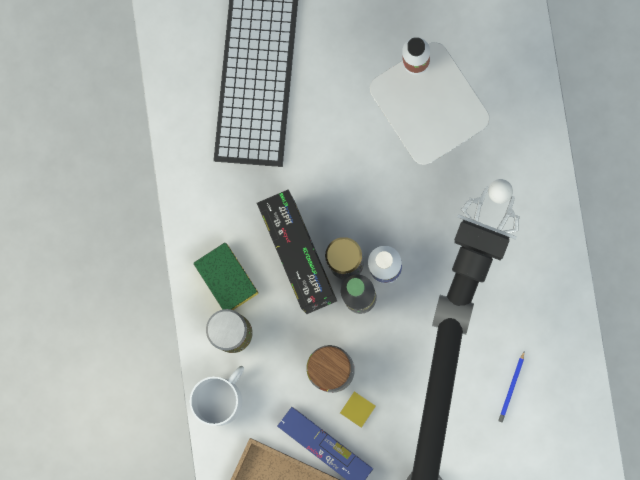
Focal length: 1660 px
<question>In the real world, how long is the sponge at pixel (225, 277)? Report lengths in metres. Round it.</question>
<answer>0.1</answer>
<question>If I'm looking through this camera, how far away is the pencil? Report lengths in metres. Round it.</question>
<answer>3.0</answer>
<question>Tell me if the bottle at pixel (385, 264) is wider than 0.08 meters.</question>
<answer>No.</answer>
